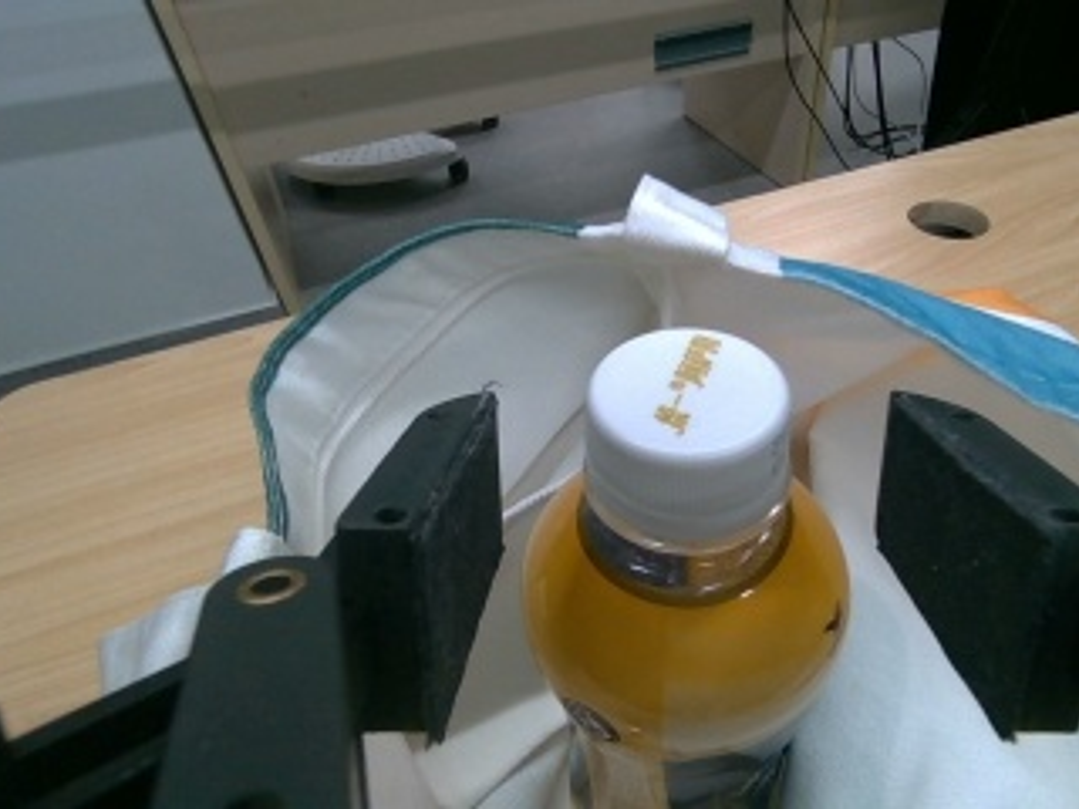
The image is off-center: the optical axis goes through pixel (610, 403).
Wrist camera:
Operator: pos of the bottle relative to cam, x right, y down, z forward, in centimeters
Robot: [1.1, 2.4, 10.8]
